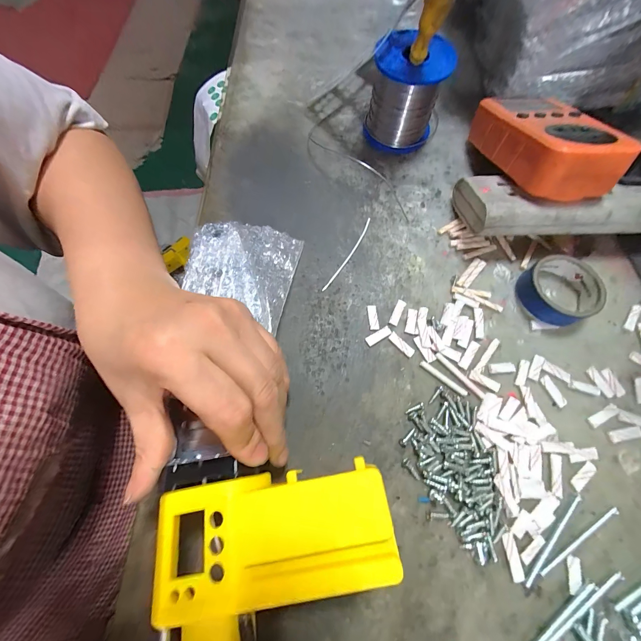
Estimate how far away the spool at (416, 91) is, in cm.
26.0
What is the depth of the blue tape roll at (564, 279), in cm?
21.8
